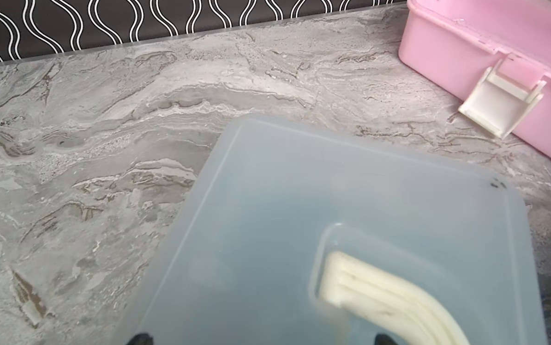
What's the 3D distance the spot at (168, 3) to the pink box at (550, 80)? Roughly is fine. 17 inches
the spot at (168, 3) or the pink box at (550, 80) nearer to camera the pink box at (550, 80)
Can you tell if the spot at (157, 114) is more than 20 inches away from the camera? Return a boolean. false
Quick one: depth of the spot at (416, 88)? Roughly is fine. 14 inches
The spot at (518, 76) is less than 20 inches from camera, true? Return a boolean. true
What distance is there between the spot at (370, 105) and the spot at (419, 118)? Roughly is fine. 2 inches
